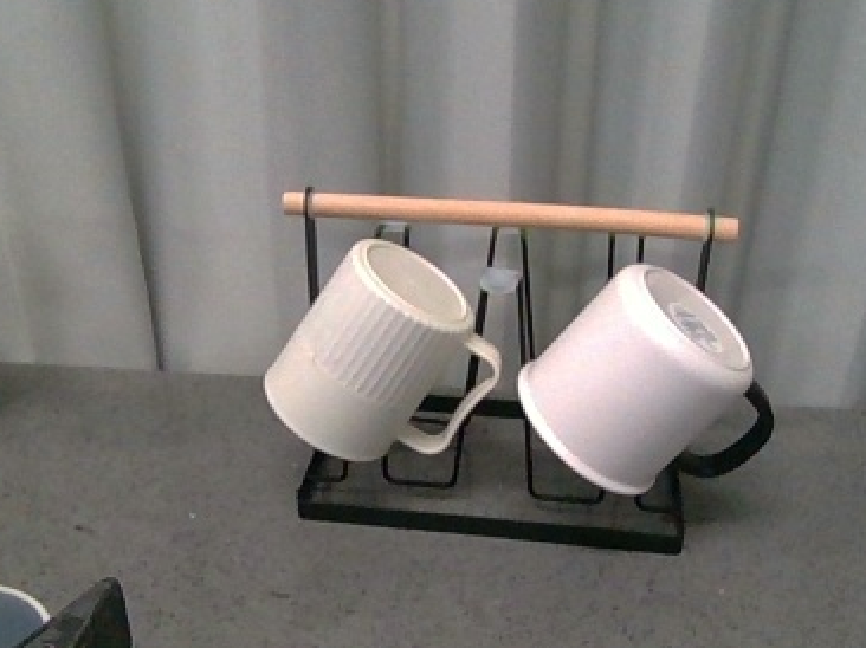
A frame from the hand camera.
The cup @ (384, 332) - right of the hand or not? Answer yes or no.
No
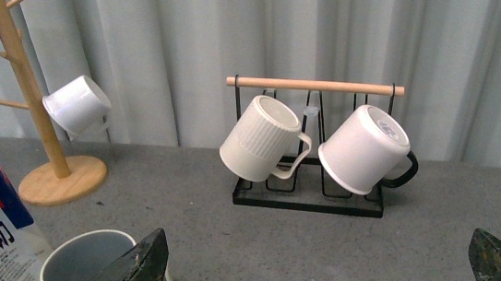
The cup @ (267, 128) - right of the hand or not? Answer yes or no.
No
